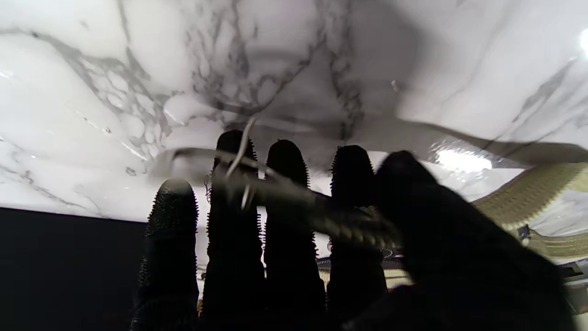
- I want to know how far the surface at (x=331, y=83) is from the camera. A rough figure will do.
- roughly 10 centimeters
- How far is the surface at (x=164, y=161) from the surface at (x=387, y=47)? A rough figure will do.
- roughly 11 centimeters
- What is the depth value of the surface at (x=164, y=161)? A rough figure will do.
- roughly 13 centimeters
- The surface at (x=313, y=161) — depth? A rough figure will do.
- roughly 14 centimeters
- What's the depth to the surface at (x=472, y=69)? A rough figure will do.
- roughly 10 centimeters
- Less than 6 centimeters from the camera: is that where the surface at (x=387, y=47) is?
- no
